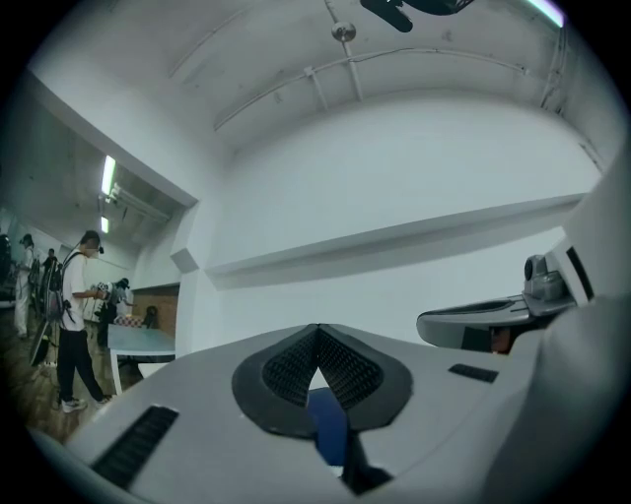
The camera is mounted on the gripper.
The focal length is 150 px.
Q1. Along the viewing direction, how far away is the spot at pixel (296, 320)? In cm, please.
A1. 80.9 cm

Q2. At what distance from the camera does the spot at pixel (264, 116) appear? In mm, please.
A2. 1332 mm

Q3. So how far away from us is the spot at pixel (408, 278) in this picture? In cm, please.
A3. 67.9 cm

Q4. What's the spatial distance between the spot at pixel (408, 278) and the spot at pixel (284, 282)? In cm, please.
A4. 72.0 cm

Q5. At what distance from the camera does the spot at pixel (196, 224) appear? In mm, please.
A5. 1080 mm

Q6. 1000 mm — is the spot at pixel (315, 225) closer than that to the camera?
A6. yes

